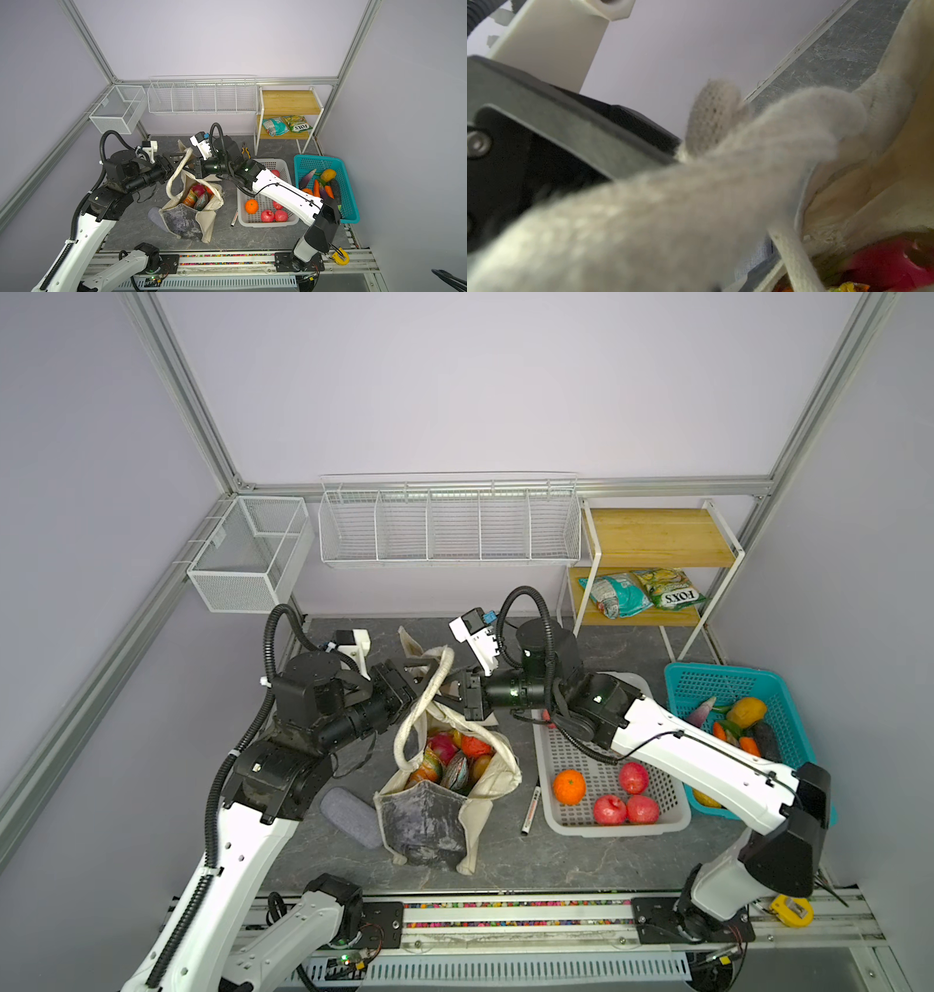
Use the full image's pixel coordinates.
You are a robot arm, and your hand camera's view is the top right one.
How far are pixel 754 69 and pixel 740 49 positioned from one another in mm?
70

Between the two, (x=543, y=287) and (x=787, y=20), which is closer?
(x=543, y=287)

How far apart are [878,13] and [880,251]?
43.3 cm

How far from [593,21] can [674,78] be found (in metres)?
0.461

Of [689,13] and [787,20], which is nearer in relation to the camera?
[689,13]

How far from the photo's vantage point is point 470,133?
6.8 centimetres

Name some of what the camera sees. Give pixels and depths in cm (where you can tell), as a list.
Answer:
- strap (620, 236)
- magenta dragon fruit (892, 264): 29.3 cm

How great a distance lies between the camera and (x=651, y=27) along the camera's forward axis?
1.634 feet

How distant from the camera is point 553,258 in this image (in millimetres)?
53

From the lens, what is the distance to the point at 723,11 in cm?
53.1

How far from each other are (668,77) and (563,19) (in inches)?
18.26

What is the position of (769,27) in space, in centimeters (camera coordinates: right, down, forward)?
(15.2, -25.1, 59.4)

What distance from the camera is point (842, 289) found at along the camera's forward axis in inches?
10.37

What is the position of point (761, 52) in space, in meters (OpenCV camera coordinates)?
(0.139, -0.206, 0.625)

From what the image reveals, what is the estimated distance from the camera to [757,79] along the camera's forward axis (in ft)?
2.179

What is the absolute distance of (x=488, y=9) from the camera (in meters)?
0.110

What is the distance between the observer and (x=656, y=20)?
494mm
